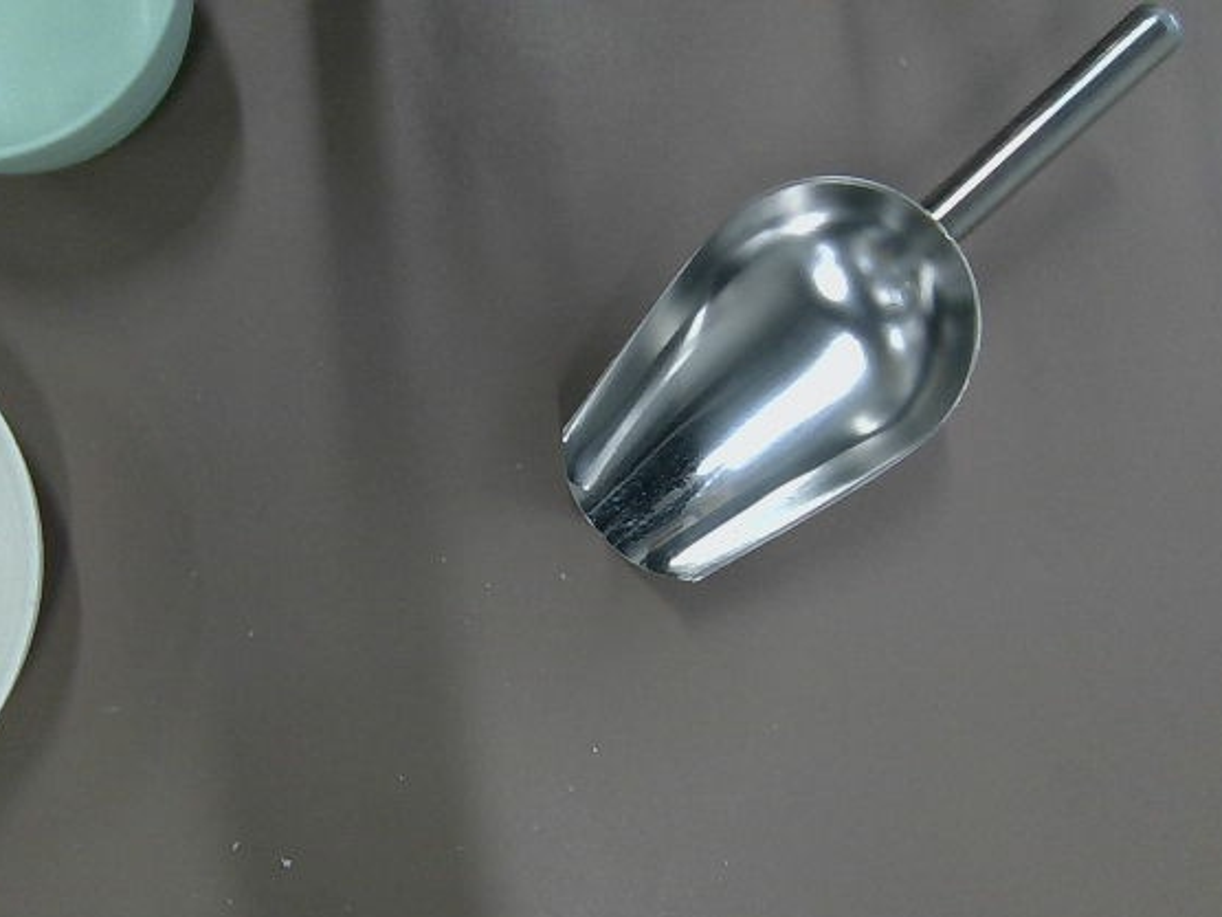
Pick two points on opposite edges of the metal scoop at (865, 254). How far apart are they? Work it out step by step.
True size ≈ 8.4 cm
Endpoints: (793, 181), (973, 362)
Size in pixels = √((973 - 793)² + (362 - 181)²) = 255 px
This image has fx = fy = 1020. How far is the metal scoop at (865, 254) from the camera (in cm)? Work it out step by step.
Distance from the camera = focal length · true size / size in pixels = 1020 · 8.4 / 255 = 33.6 cm
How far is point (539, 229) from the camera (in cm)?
37.4
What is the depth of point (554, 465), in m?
0.371
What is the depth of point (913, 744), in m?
0.364
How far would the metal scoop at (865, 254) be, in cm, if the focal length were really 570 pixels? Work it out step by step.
Distance from the camera = focal length · true size / size in pixels = 570 · 8.4 / 255 = 18.8 cm
